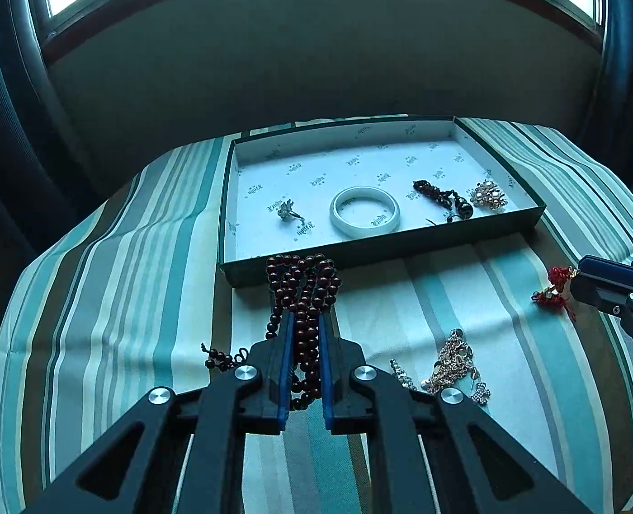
<question>Need to know how much deeper the spot at pixel column 465, row 71 is than the spot at pixel column 125, row 360.
A) 39.7 cm
B) 25.1 cm</question>
<answer>A</answer>
<question>What's the camera's distance to the spot at pixel column 526, row 314?
A) 18.1 cm
B) 29.0 cm
C) 74.5 cm
D) 46.5 cm</question>
<answer>A</answer>
<question>Assess if the spot at pixel column 389, row 62 is at a larger distance from the camera than the spot at pixel column 266, row 486.
A) Yes
B) No</question>
<answer>A</answer>
<question>Can you estimate how far the spot at pixel column 201, row 369 is from the spot at pixel column 238, row 142?
A) 12.8 cm
B) 27.5 cm
C) 2.8 cm
D) 6.0 cm</question>
<answer>B</answer>
<question>How much more distant than the spot at pixel column 201, row 369 is the spot at pixel column 238, row 142?
A) 5.7 cm
B) 9.2 cm
C) 24.0 cm
D) 14.8 cm</question>
<answer>D</answer>
